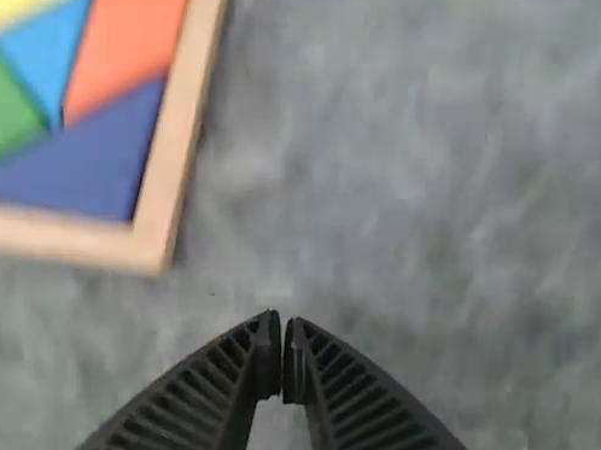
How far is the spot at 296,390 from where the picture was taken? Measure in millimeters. It's 117 mm away.
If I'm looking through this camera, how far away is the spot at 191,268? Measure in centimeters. It's 14.8 cm away.
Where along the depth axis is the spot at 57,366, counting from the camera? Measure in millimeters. The camera is 139 mm from the spot at 57,366.
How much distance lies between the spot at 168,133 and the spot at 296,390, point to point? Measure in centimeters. Looks like 8.0 cm.
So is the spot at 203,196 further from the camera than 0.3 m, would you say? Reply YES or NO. NO
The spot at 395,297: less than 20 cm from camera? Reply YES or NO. YES
